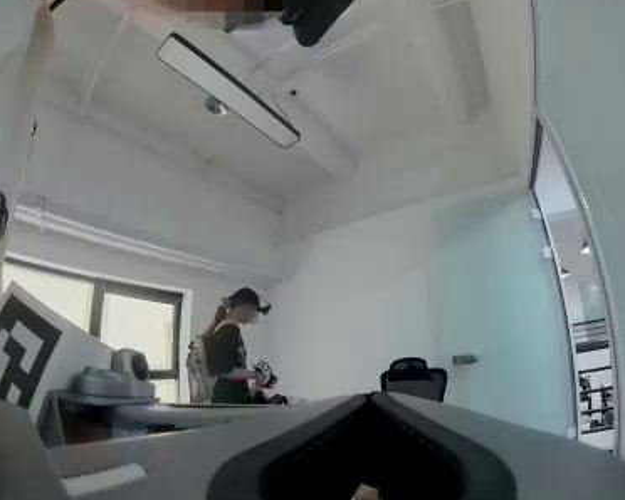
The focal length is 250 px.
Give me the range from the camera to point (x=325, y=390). About 2.41 metres
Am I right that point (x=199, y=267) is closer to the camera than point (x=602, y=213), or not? No
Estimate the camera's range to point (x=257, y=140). About 2.81 metres
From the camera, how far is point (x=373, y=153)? About 2.92 metres
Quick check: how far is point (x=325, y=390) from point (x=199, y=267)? About 1.85 metres
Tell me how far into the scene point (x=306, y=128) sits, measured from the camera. About 2.53 metres
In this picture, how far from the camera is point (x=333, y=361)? About 2.45 metres
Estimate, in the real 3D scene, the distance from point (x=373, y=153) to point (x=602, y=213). About 2.59 metres
